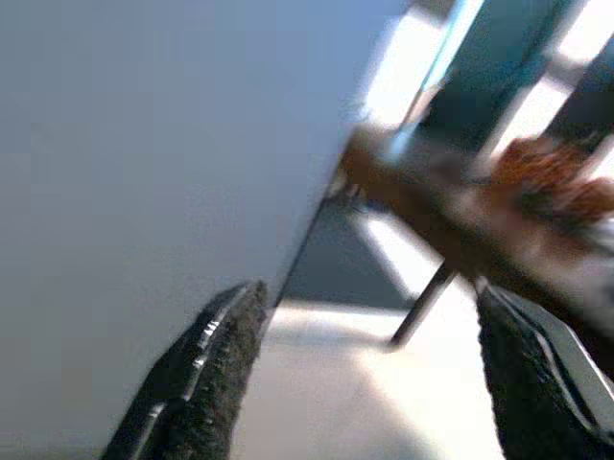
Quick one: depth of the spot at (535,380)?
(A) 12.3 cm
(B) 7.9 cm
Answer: B
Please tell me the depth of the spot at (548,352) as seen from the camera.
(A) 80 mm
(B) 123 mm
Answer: A
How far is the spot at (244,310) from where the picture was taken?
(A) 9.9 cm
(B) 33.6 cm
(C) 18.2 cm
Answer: A
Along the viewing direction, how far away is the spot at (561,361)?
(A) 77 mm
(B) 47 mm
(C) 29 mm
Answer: A
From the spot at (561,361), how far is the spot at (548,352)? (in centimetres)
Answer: 0.3 cm
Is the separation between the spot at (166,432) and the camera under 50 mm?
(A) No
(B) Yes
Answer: A
